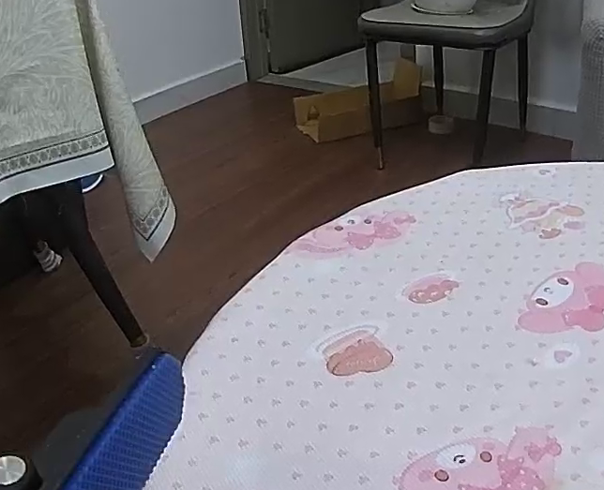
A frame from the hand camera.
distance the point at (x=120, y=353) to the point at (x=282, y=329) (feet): 3
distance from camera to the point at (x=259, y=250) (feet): 4
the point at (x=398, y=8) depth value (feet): 5
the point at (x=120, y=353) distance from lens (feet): 3
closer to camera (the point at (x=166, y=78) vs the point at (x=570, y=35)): point at (x=570, y=35)
